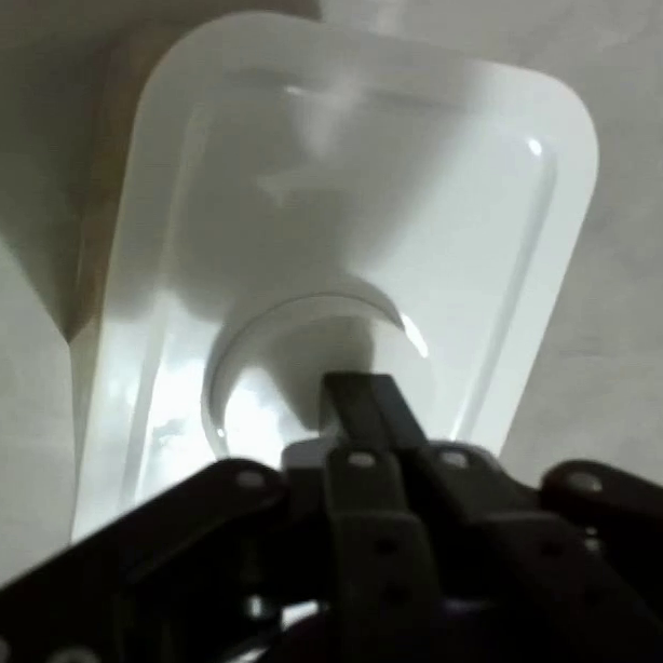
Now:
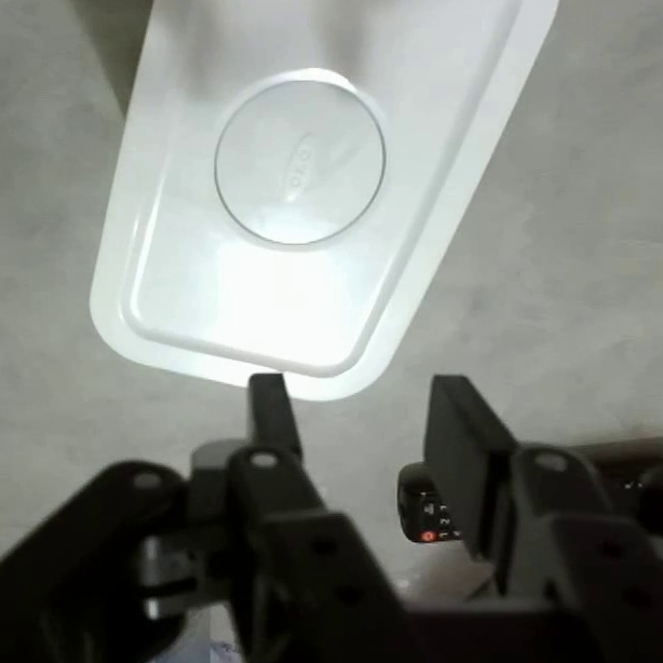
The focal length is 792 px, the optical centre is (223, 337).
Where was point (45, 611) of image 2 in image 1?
on the gripper
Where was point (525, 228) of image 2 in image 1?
hidden
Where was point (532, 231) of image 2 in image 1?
hidden
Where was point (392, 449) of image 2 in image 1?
hidden
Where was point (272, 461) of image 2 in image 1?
on the gripper
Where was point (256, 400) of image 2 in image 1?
on the gripper
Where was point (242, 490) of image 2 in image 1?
on the gripper
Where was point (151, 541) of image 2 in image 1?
on the gripper
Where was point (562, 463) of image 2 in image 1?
on the gripper
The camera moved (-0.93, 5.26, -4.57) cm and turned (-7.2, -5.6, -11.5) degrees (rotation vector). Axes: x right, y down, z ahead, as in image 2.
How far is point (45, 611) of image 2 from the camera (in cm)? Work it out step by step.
In image 1: it moves with the camera, so can't triangulate
Depth ≈ 9.2 cm
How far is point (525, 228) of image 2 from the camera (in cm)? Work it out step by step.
In image 1: hidden, so can't triangulate
Depth ≈ 42.3 cm
